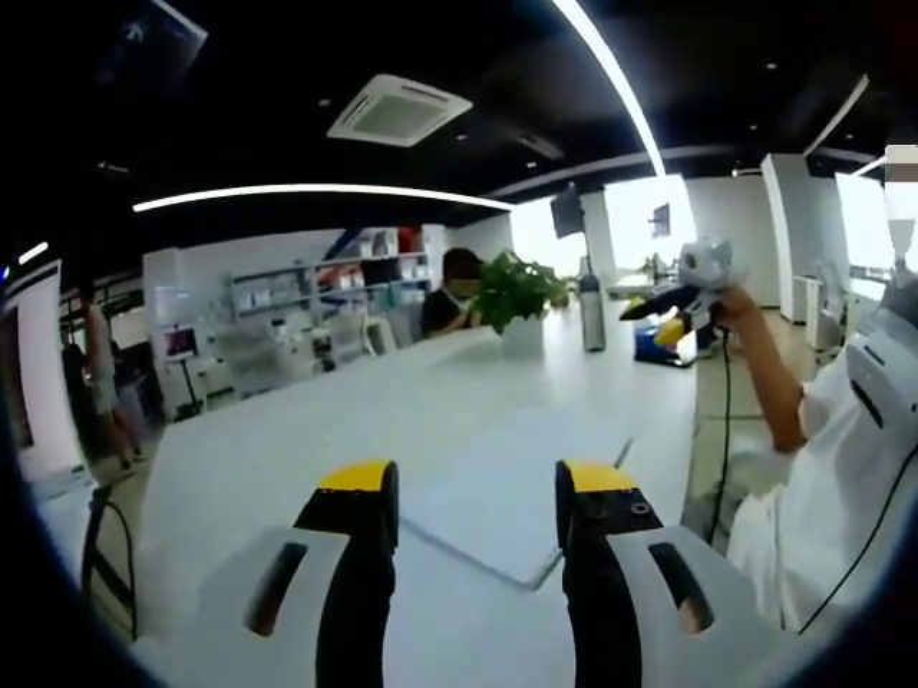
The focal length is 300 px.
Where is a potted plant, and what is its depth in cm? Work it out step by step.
Pixel: (518, 287)
Endpoints: (499, 335), (534, 262)
Span in the image = sqrt((534 - 499)**2 + (335 - 262)**2) = 81 px
Actual span ~ 25.9 cm
Distance from the camera = focal length * actual span / span in the image = 300 * 25.9 / 81 = 95.9 cm
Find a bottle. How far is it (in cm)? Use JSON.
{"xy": [591, 293], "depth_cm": 86.3}
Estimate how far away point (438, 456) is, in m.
0.454
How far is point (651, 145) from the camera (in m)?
3.397
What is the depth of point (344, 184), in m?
3.536
